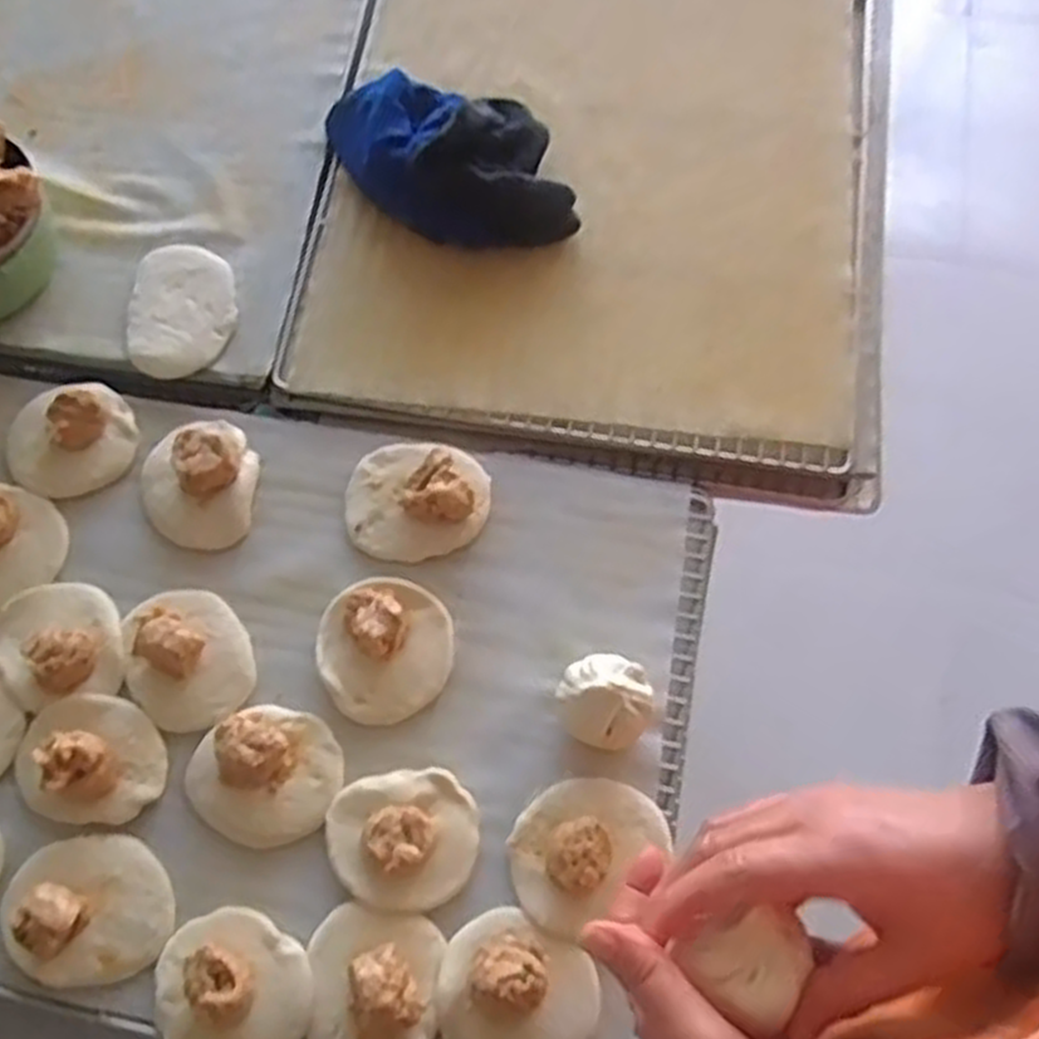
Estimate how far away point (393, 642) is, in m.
0.590
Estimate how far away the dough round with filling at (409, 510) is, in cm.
64.3
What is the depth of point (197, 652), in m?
0.591
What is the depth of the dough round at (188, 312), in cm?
71.0
